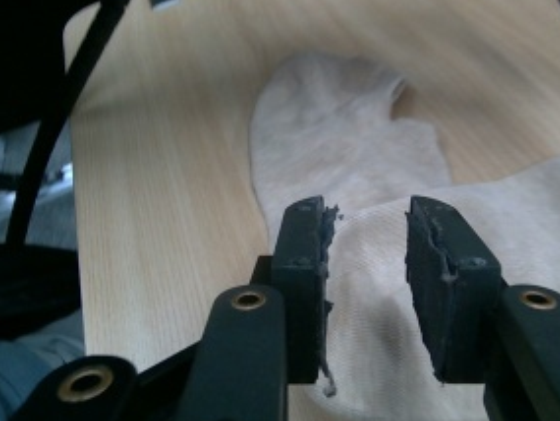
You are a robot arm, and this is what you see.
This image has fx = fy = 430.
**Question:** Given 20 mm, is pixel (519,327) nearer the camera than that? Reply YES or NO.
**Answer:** NO

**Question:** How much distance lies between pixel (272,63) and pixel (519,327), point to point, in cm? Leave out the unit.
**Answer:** 21.8

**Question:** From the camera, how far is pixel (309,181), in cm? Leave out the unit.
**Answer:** 19.4

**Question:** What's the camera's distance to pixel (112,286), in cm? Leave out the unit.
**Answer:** 18.9

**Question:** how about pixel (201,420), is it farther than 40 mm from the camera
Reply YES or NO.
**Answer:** YES

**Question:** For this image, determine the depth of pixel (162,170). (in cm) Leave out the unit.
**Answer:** 22.1

